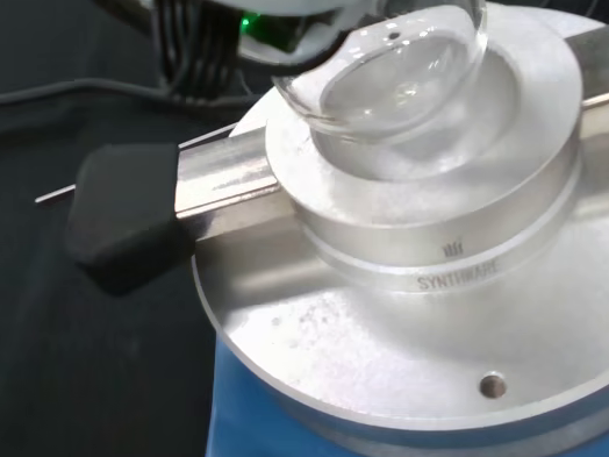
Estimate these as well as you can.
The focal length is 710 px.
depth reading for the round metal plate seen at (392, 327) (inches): 6.7
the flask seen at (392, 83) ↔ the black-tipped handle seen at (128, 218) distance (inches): 3.2
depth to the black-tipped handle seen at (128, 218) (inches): 7.3
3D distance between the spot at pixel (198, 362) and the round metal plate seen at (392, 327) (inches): 5.6
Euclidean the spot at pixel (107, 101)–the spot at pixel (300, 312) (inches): 11.3
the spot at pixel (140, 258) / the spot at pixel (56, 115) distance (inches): 11.0
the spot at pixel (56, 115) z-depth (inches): 16.9
